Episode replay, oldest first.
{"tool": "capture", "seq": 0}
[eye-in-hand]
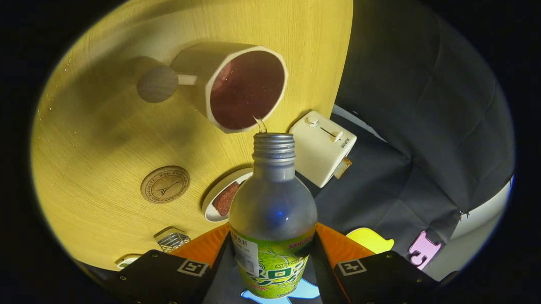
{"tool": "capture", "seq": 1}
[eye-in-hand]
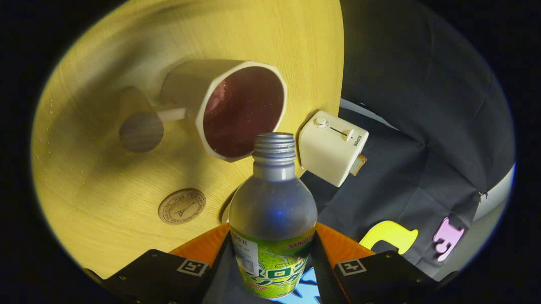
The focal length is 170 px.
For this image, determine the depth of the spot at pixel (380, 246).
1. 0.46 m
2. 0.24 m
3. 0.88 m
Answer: 1.
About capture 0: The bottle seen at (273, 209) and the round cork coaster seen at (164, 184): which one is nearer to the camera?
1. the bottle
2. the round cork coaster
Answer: 1.
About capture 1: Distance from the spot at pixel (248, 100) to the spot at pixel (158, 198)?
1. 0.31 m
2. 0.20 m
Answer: 2.
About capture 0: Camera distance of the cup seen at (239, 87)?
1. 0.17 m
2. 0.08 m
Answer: 1.
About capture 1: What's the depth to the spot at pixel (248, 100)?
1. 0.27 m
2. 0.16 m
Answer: 2.
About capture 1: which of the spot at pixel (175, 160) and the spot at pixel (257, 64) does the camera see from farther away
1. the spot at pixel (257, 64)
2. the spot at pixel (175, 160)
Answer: 2.
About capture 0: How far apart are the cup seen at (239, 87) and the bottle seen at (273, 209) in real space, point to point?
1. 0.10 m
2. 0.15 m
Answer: 2.
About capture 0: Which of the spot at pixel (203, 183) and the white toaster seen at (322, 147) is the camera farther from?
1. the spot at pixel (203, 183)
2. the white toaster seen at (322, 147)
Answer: 2.
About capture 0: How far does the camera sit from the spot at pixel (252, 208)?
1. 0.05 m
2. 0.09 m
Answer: 2.
